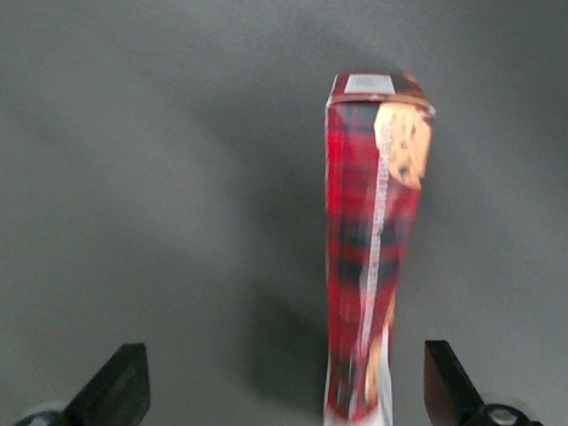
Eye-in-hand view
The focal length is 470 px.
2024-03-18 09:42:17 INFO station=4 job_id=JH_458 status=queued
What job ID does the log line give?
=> JH_458
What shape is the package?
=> It is a long, narrow rectangular box.
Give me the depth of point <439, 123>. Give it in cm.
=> 24.4 centimetres.
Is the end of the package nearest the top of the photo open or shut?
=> Shut
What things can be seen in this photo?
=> A red plaid box and two dark gripper fingers
